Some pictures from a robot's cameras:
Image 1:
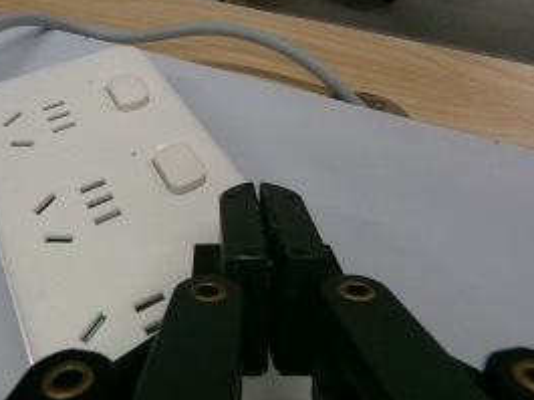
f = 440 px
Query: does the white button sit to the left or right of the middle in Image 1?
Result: left
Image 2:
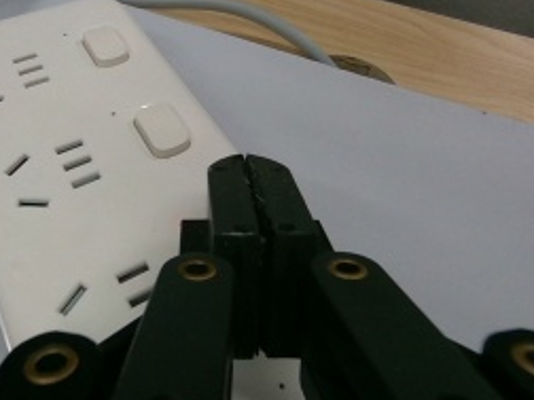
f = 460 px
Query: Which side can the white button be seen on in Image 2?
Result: left
